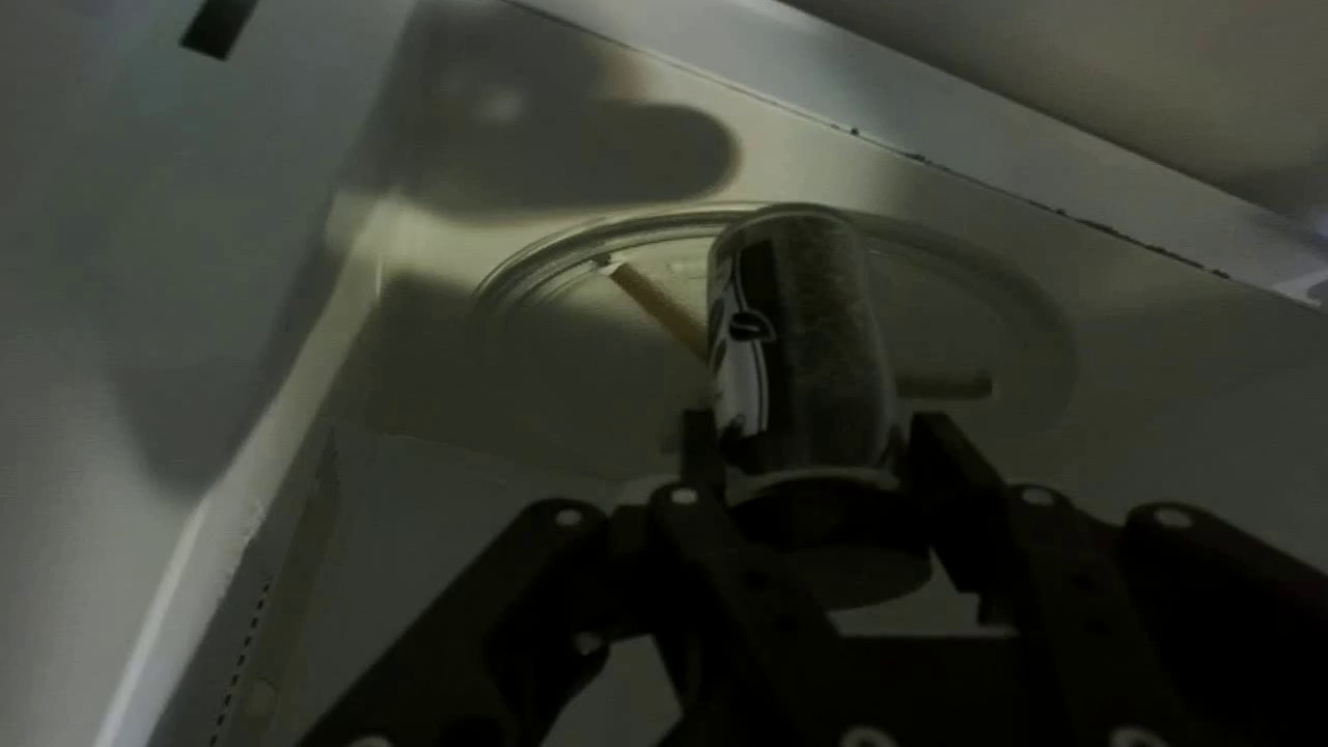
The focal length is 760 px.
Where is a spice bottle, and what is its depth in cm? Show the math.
Position in the image: (819, 333)
Edges: (709, 347), (880, 333)
Size in the image = sqrt((880 - 709)^2 + (347 - 333)^2) = 172 px
True size ≈ 4.0 cm
Depth = focal length * true size / size in the image = 760 * 4.0 / 172 = 17.7 cm
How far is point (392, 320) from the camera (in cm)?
35.7
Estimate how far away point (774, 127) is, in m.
0.230
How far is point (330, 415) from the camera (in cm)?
25.7
